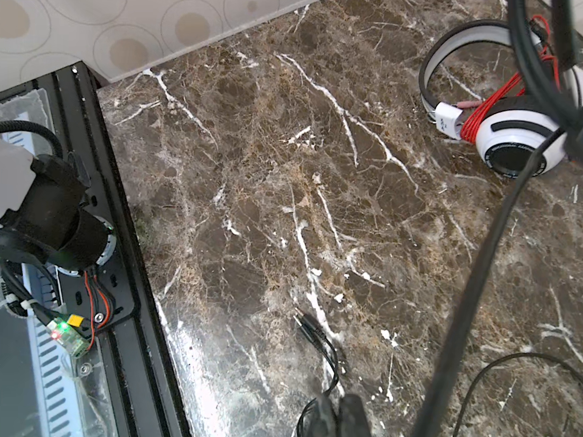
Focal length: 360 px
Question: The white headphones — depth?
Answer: 483 mm.

